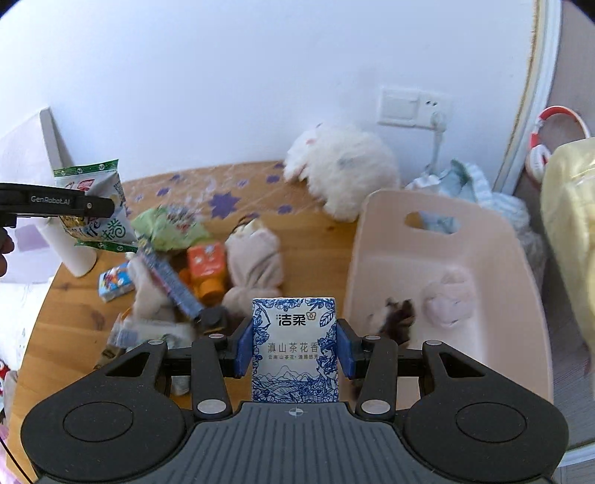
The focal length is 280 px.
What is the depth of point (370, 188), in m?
0.40
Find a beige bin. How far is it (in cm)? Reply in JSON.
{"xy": [395, 259], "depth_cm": 39.0}
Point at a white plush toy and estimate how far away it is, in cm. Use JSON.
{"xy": [346, 164], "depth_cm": 38.4}
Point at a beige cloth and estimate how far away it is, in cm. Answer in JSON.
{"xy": [255, 266], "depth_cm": 33.5}
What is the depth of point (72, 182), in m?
0.20
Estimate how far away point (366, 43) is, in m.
0.40
